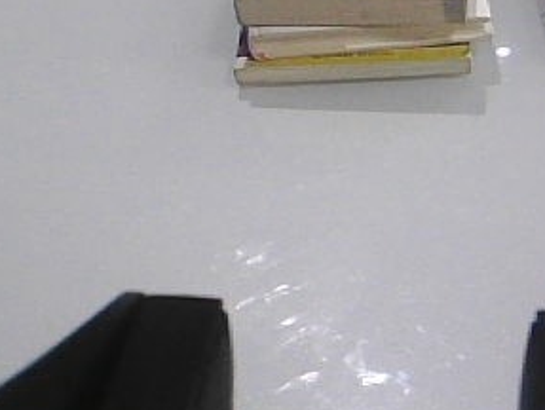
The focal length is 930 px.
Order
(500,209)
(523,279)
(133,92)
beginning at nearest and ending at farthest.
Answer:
(523,279) < (500,209) < (133,92)

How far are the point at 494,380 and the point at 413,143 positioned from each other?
0.170 metres

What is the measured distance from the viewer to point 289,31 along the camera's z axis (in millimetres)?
587

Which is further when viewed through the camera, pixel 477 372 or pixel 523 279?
pixel 523 279

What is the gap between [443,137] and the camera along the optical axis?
0.549 m

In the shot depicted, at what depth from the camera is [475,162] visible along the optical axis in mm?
530

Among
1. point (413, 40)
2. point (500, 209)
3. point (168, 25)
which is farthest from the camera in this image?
point (168, 25)

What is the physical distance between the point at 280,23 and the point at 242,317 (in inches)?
8.01

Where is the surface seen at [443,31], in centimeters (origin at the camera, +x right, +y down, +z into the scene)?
(10.7, -11.0, 57.5)

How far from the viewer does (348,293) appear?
47.8 cm

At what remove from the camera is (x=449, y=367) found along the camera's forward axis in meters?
0.437

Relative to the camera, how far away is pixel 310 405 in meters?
0.436

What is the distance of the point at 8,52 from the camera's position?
672 millimetres

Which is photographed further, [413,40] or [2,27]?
[2,27]

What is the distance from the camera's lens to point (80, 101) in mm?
623

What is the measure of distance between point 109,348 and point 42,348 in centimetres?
39.7

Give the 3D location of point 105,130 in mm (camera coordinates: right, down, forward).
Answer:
(-103, -47, 597)

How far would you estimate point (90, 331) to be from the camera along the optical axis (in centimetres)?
10.6

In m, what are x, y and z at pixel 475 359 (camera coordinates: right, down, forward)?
(0.096, 0.073, 0.438)

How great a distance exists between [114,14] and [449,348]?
14.90 inches

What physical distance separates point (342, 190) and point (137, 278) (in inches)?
4.78

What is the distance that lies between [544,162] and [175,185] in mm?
214
